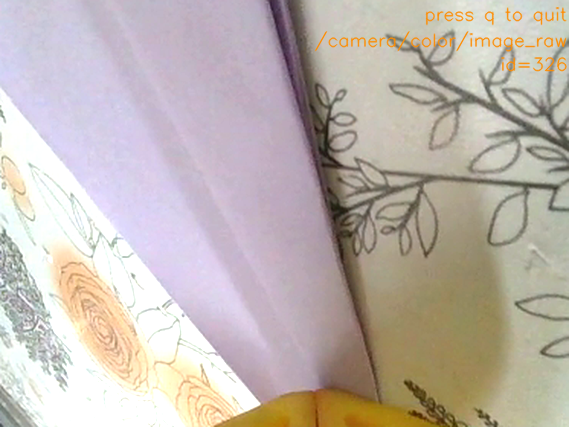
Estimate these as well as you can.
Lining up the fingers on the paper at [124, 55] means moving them 1.1 inches to the left and 2.1 inches up.
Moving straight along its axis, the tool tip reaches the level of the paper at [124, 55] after 0.8 inches.
